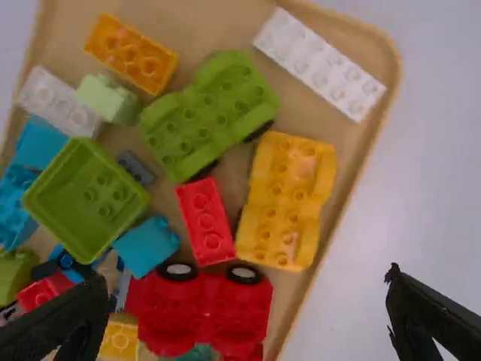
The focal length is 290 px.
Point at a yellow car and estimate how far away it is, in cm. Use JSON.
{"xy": [285, 200], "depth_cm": 20.7}
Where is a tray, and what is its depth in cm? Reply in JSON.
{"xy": [225, 23], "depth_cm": 21.9}
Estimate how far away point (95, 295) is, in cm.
8.7
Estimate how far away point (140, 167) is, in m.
0.23
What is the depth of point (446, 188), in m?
0.22
